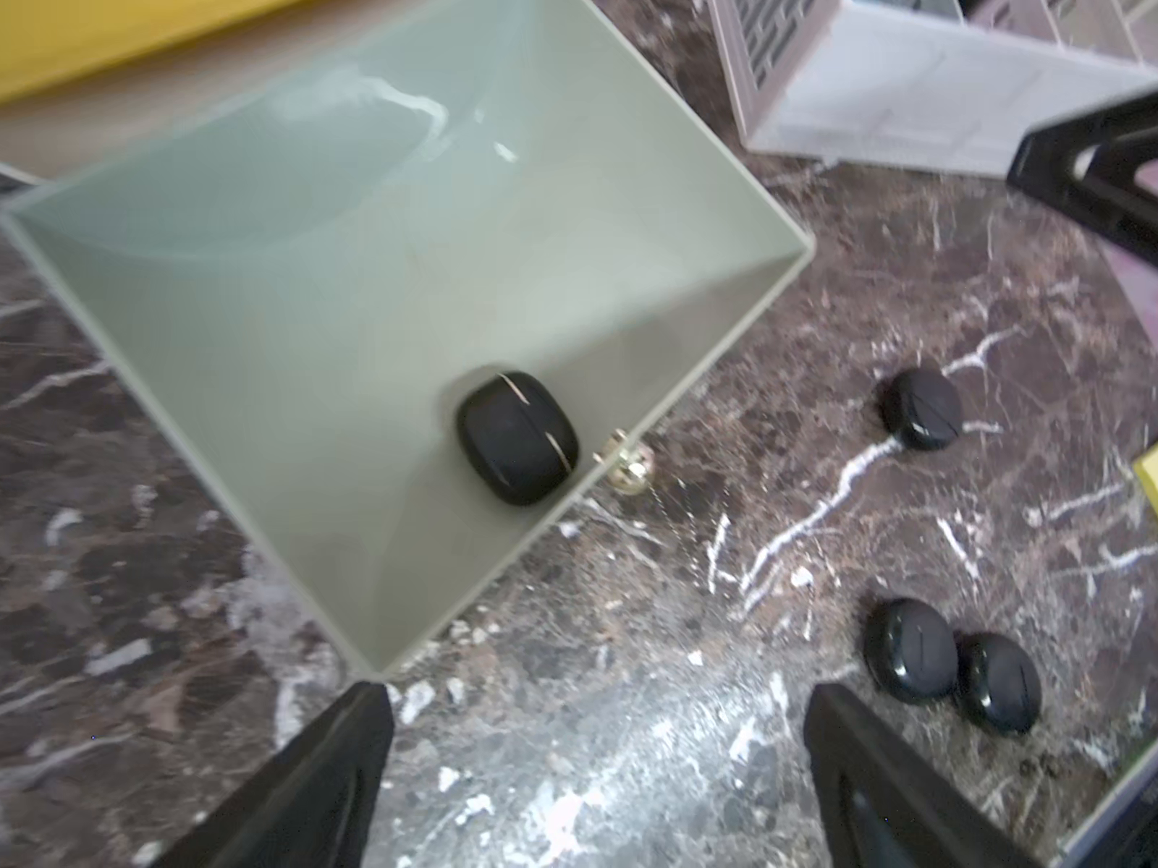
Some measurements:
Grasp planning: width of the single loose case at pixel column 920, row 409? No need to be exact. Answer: ~5 centimeters
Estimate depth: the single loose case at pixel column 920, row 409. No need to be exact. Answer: ~29 centimeters
